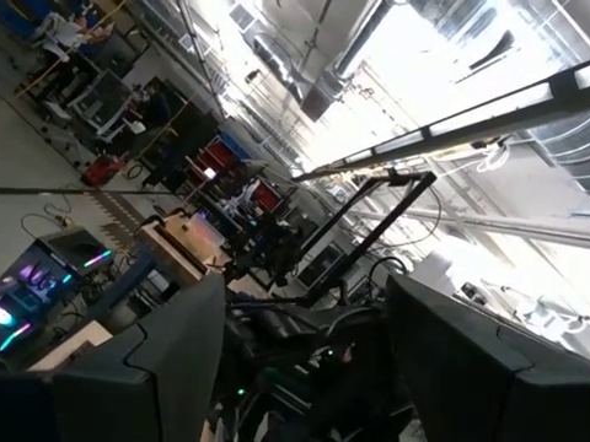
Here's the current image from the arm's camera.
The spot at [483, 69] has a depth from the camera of 2.30 meters.
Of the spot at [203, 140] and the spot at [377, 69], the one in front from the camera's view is the spot at [377, 69].
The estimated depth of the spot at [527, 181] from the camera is 3.59 meters.
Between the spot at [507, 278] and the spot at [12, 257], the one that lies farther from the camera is the spot at [507, 278].
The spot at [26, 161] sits 3.43 meters from the camera.
